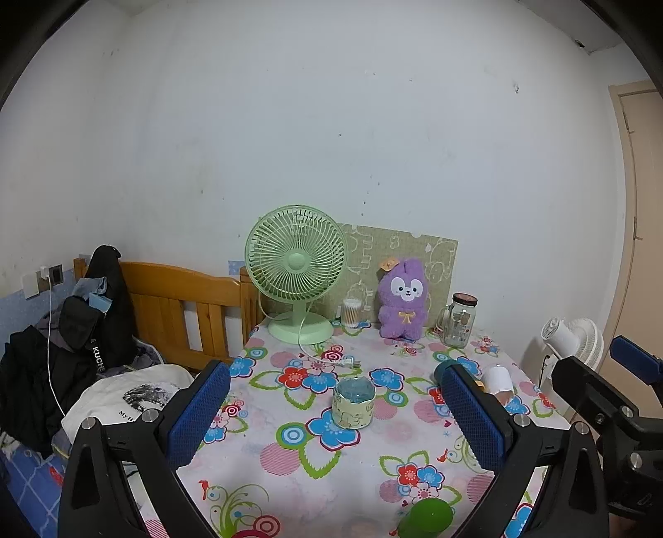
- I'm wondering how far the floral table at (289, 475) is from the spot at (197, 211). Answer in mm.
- 728 mm.
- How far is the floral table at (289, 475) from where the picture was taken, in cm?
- 25.8 cm.
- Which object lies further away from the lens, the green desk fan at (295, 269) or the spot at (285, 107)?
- The spot at (285, 107).
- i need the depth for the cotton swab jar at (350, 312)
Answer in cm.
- 70.9 cm.
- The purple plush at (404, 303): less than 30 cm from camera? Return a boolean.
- False
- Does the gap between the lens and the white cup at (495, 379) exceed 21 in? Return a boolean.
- False
